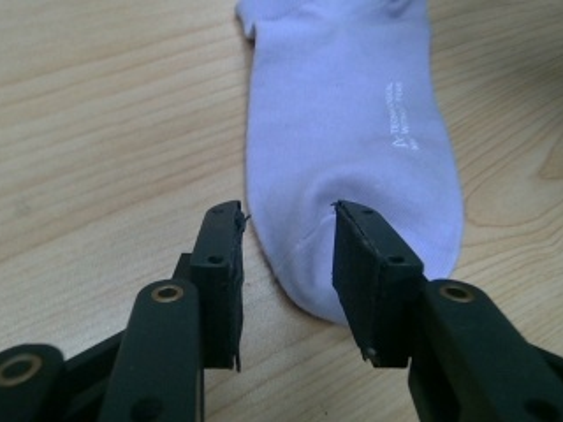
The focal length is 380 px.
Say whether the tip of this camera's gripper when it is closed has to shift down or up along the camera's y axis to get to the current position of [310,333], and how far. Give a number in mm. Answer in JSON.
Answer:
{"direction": "down", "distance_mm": 31}

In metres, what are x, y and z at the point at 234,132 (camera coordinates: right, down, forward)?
(-0.019, -0.031, 0.152)

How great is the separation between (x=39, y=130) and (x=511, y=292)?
182mm

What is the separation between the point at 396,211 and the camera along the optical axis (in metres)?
0.113

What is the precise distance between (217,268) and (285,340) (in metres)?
0.058

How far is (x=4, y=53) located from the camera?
15.4cm

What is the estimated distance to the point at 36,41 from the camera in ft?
0.522

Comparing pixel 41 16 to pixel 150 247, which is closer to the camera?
pixel 150 247

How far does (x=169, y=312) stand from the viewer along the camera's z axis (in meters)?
0.062

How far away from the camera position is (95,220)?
12.7cm

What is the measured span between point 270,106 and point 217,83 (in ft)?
0.089

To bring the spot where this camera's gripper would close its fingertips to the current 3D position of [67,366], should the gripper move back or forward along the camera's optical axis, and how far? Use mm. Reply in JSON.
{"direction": "back", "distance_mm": 57}

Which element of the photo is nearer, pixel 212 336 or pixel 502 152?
pixel 212 336

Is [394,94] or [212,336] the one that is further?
[394,94]

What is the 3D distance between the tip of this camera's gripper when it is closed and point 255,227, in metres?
0.012

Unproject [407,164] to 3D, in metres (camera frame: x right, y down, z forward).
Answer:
(0.041, -0.015, 0.128)

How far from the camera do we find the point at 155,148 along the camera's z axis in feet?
0.470

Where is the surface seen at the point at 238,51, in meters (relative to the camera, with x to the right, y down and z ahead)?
(-0.020, -0.073, 0.173)

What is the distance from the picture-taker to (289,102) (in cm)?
15.7

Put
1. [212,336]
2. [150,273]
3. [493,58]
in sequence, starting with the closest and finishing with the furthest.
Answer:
[212,336] → [150,273] → [493,58]

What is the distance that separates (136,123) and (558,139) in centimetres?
18.0

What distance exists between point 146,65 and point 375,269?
0.139m

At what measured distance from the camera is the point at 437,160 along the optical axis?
0.152 m

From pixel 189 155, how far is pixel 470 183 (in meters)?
0.111

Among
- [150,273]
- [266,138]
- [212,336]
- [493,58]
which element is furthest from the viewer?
[493,58]

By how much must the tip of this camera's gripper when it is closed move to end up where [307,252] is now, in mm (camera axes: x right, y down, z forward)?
(7, 4, -10)

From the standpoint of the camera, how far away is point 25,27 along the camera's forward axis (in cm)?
16.2
